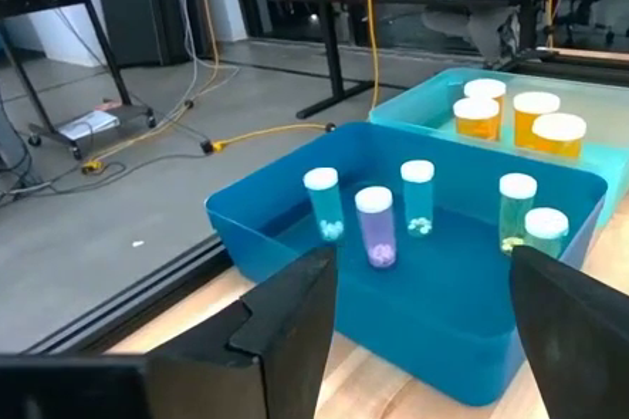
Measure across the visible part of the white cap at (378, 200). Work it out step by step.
Actual span ≈ 2.8 cm
Opposite edges: (355, 200), (392, 200)
Span in the image = 392 - 355 = 37 px
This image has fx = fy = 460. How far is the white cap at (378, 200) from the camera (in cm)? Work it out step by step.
Distance = focal length × actual span / span in the image = 460 × 2.8 / 37 = 34.8 cm
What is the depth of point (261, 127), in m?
3.045
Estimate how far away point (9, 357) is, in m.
0.036
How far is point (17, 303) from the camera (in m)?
1.750
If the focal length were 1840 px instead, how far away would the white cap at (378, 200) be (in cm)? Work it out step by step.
Distance = focal length × actual span / span in the image = 1840 × 2.8 / 37 = 139.2 cm
